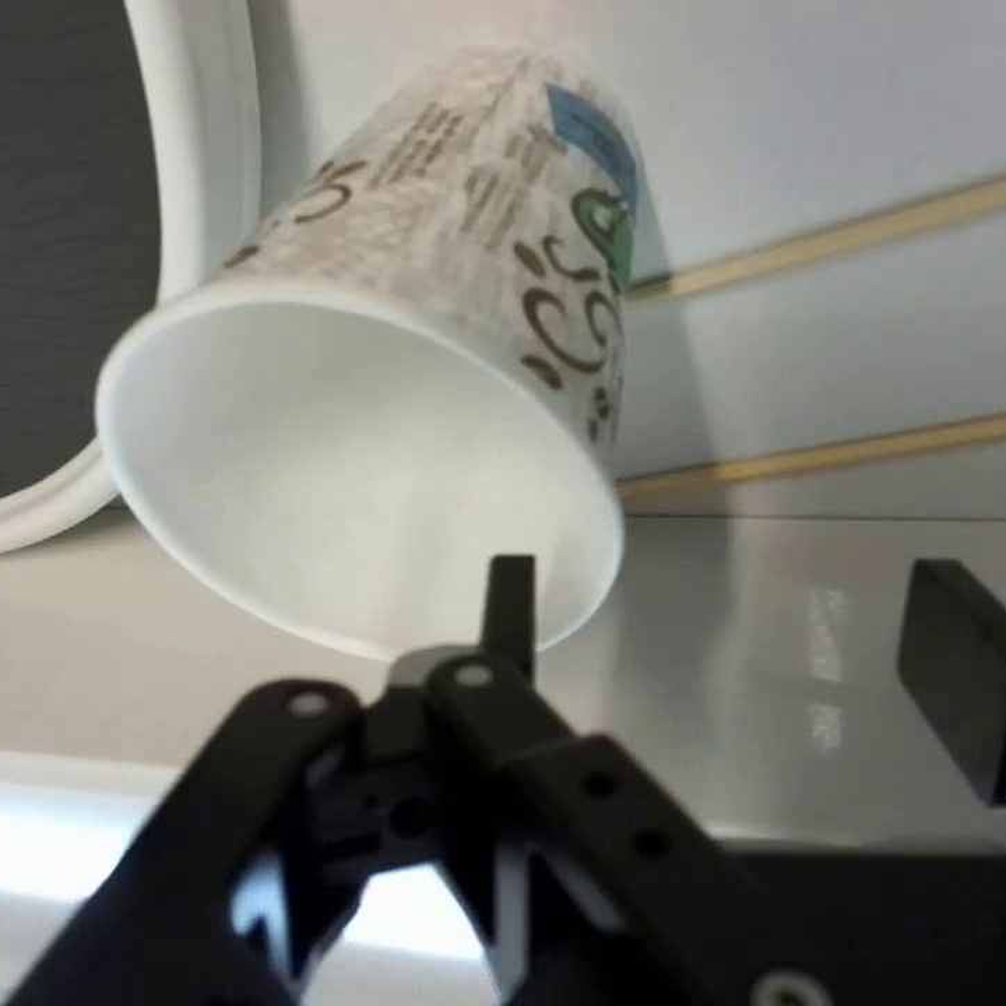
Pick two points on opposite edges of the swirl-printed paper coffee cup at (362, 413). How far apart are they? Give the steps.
Physical size ≈ 10.2 cm
Edges: (352, 652), (375, 114)
Apparent size = sqrt((375 - 352)^2 + (652 - 114)^2) = 538 px
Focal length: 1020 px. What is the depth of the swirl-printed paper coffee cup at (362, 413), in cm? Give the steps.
Depth = focal length * physical size / apparent size = 1020 * 10.2 / 538 = 19.3 cm
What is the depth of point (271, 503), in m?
0.196
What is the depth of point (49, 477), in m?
0.329
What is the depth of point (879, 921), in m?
0.087
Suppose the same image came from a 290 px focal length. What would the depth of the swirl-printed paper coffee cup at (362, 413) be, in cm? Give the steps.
Depth = focal length * physical size / apparent size = 290 * 10.2 / 538 = 5.5 cm
